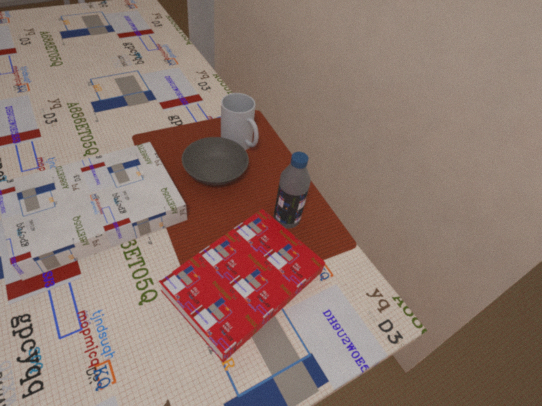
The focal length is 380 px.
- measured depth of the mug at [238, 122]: 84 cm
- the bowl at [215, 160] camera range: 87 cm
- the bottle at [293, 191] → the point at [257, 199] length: 14 cm
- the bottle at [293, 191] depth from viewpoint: 69 cm
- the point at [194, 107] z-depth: 100 cm
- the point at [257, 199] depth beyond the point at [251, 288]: 18 cm
